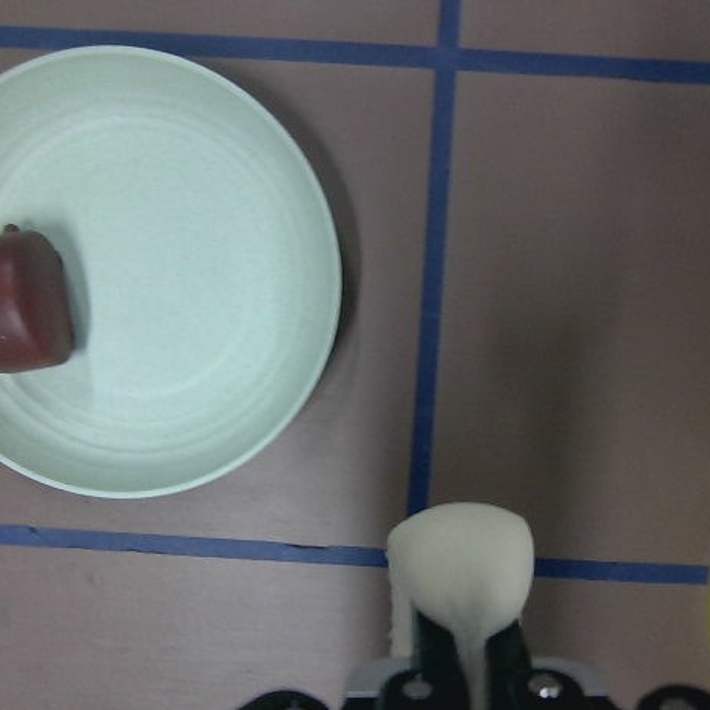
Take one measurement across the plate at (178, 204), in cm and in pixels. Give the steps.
Actual size ≈ 19.7 cm
Opposite edges: (123, 47), (123, 496)
Size in the image = 496 - 47 = 449 px
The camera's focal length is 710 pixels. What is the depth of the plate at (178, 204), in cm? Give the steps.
Depth = focal length · actual size / size in the image = 710 · 19.7 / 449 = 31.2 cm
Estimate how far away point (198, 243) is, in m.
0.333
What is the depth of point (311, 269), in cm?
32.5
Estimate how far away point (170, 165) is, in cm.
32.8
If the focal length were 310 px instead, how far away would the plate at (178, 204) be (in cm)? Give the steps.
Depth = focal length · actual size / size in the image = 310 · 19.7 / 449 = 13.6 cm
